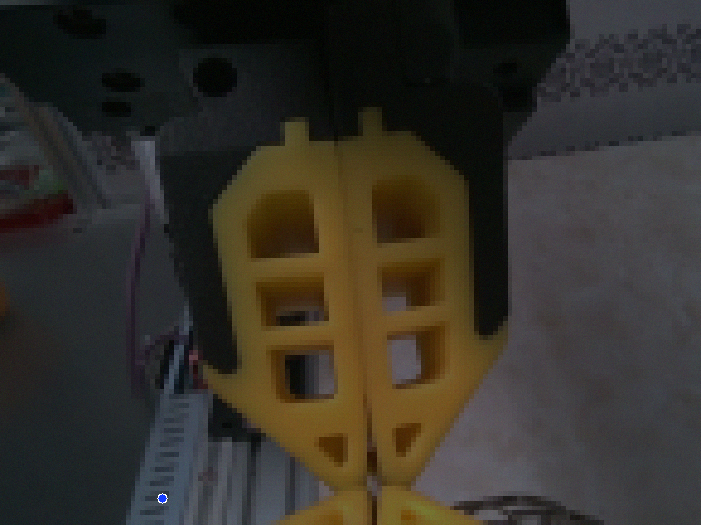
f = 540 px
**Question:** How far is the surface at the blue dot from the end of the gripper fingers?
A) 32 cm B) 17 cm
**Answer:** A

